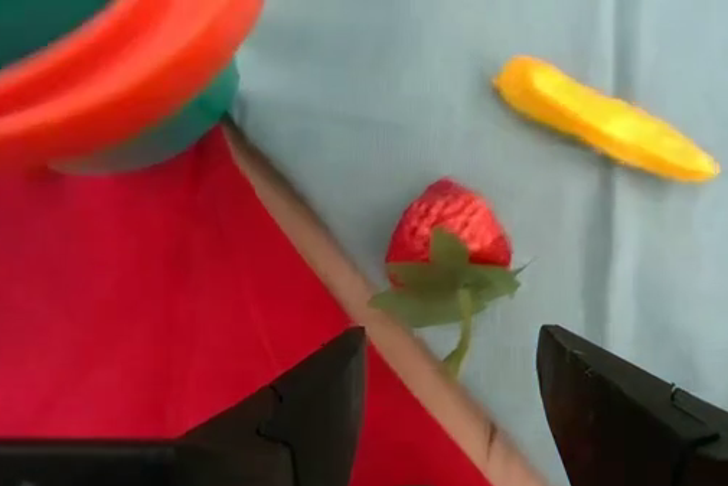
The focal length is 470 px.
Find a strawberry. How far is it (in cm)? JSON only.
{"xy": [449, 250], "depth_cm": 10.8}
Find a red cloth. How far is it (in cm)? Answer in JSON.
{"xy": [131, 302], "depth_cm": 12.7}
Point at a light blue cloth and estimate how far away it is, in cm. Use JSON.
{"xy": [697, 274], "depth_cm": 13.9}
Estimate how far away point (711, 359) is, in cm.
13.6
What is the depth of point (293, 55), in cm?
13.7
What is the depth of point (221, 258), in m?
0.13
